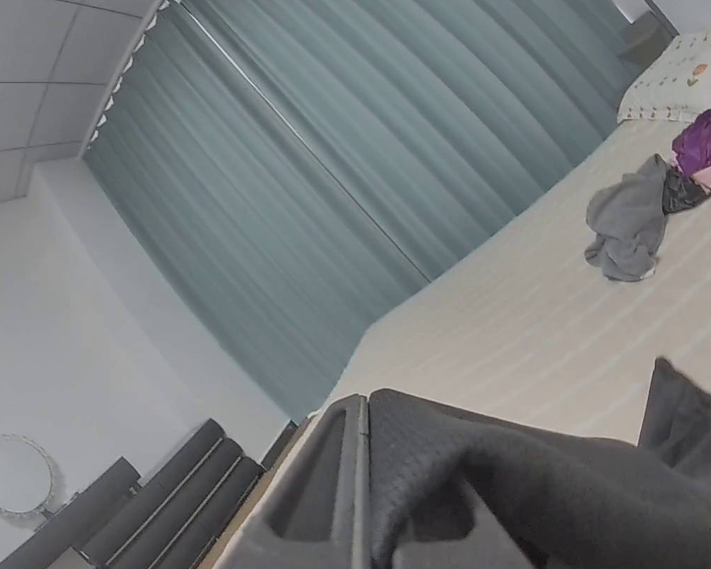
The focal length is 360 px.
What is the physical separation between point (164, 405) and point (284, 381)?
91.1cm

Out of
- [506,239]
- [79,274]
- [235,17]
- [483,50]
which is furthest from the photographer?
[79,274]

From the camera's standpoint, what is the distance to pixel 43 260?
2299 millimetres

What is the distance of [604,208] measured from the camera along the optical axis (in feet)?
2.033

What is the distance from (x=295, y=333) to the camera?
2477 millimetres

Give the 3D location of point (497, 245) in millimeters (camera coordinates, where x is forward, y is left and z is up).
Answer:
(1343, -548, 138)

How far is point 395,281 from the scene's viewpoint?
2.091 meters

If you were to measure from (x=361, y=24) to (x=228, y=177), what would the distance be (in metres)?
1.228

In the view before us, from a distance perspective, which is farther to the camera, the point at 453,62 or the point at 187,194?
the point at 187,194

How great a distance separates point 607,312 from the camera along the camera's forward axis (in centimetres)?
56.0

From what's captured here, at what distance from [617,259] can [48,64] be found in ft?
9.664

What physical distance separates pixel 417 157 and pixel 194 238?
1.653 metres

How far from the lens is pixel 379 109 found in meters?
1.735

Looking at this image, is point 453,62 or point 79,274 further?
point 79,274

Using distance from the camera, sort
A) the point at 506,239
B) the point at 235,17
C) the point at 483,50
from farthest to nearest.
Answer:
the point at 235,17 > the point at 483,50 > the point at 506,239

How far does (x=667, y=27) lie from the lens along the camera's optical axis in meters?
0.931

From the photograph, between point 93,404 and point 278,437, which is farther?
point 278,437

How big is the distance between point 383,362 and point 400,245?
87.3cm

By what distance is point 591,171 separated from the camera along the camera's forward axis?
1.101 metres

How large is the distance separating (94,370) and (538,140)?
3126mm

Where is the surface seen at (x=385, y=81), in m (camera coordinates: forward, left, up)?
(1.667, -0.154, 1.026)

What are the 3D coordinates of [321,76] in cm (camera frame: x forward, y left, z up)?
(175.1, 19.0, 110.8)

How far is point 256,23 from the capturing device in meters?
1.725
